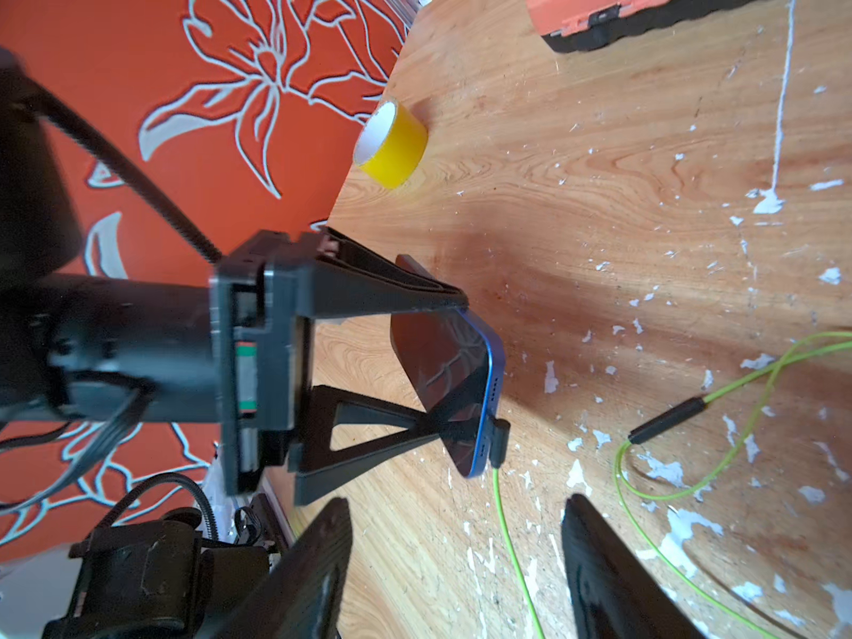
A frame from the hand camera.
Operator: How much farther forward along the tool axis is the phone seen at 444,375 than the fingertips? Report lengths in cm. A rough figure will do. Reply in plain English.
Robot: Approx. 10 cm.
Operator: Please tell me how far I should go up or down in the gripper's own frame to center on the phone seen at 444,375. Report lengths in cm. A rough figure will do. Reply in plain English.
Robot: You'd move 3 cm down.
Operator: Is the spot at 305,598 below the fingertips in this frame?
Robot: Yes.
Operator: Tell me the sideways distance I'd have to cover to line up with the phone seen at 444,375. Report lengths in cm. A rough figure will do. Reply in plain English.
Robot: From here, 1 cm to the left.
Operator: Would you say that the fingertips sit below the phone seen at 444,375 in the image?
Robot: Yes.
